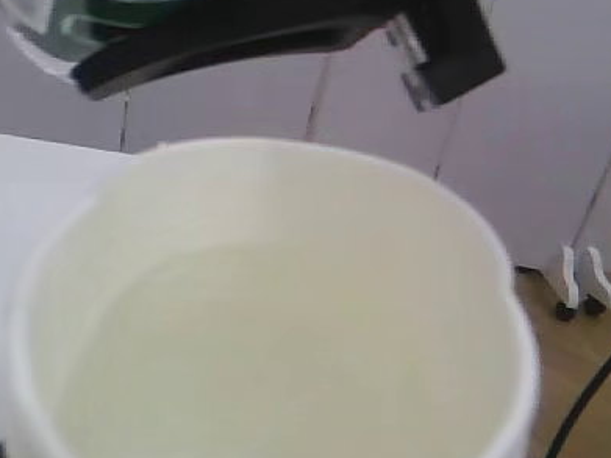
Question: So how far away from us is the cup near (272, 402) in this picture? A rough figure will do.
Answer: 0.14m.

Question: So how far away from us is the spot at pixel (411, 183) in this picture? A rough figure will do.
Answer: 0.12m.

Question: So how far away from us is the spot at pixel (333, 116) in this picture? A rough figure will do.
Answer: 1.81m.

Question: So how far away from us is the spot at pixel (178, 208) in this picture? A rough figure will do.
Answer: 0.12m.

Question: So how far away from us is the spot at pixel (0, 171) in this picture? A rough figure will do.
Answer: 0.43m.

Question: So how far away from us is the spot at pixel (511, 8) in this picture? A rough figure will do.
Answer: 1.88m.

